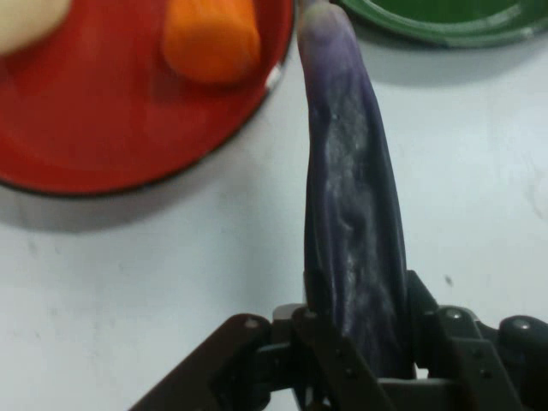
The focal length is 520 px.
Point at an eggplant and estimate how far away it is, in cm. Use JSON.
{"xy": [354, 248], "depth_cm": 16.7}
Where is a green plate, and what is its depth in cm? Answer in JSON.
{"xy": [455, 23], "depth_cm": 34.2}
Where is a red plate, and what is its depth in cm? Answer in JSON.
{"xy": [99, 119], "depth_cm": 33.8}
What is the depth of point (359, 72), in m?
0.192
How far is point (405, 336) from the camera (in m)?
0.157
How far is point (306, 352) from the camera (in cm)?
11.8
